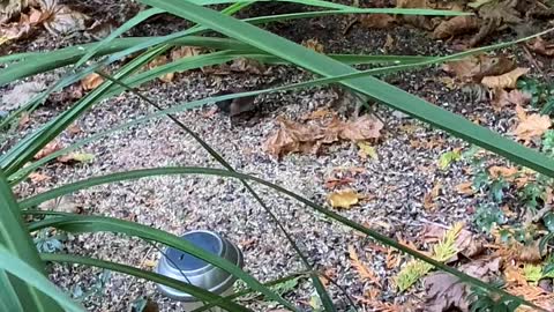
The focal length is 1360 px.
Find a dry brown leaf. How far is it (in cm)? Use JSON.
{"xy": [320, 134], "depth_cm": 203.0}
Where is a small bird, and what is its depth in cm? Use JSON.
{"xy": [236, 104], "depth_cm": 209.5}
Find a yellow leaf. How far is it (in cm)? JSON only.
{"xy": [504, 79], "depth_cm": 207.7}
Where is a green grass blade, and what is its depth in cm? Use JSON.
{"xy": [217, 98], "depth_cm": 120.9}
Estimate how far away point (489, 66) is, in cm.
209.2
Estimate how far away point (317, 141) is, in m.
2.024
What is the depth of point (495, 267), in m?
1.806
